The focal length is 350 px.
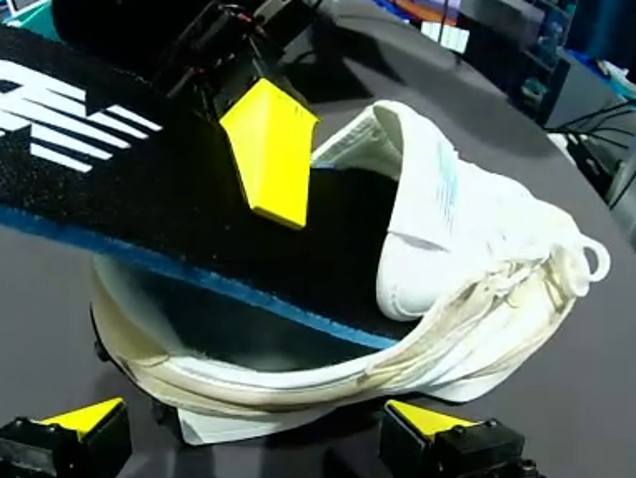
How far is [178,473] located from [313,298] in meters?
0.139

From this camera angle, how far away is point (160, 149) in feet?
0.242

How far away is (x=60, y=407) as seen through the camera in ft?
0.503

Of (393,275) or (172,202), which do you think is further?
(393,275)

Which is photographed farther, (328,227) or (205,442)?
(205,442)

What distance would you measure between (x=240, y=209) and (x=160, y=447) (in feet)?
0.491

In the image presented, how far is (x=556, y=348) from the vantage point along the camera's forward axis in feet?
0.656

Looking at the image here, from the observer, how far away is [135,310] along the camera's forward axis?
0.096 m

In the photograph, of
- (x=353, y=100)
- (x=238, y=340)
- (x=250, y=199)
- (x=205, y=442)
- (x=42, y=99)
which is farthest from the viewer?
(x=353, y=100)

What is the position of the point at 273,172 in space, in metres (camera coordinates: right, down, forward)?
(-0.011, -0.018, 0.092)

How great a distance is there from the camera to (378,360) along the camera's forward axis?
0.361ft

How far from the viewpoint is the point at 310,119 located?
0.105 meters

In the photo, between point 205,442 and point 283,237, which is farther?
point 205,442

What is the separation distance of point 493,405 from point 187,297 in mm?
184

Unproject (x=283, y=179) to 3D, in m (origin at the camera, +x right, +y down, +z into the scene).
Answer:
(-0.009, -0.016, 0.093)

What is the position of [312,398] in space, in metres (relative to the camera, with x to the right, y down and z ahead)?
(-0.001, 0.054, 0.110)

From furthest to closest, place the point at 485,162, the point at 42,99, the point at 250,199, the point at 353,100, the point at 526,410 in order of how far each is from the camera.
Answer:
the point at 353,100 > the point at 485,162 > the point at 526,410 > the point at 250,199 > the point at 42,99

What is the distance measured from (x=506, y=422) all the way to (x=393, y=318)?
5.37 inches

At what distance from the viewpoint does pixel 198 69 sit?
13.2 cm

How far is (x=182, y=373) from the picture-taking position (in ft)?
0.327

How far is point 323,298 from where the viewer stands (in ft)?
0.301

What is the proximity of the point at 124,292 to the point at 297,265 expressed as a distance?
0.055 meters

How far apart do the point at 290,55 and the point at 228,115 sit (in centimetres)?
39.3
